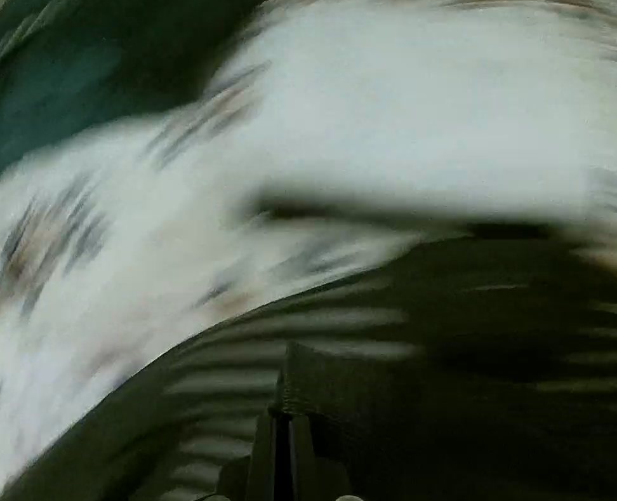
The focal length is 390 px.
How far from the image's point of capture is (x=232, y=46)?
265 millimetres

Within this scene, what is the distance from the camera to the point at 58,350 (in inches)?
8.62

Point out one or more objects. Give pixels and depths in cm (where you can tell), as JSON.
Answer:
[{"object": "sweater", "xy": [348, 384]}, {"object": "dark green quilt", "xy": [81, 61], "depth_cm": 25.5}]

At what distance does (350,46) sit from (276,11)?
101 millimetres

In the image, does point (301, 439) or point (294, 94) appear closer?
point (301, 439)

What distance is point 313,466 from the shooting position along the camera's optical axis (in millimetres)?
81

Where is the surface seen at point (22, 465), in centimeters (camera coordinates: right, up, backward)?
(-18.7, -13.1, -17.6)

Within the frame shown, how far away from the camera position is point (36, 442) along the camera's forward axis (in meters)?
0.184

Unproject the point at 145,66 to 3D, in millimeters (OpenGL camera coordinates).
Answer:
(-116, 144, -254)

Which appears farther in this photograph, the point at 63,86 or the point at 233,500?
the point at 63,86

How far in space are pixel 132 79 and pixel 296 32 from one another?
0.128 metres

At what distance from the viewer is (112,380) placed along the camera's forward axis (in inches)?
7.87

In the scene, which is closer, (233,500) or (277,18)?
(233,500)

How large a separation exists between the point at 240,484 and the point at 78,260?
0.803 ft

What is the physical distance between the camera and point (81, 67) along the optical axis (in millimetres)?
259

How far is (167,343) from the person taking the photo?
20.6cm

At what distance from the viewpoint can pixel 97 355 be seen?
21.2 centimetres

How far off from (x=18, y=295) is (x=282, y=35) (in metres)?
0.291
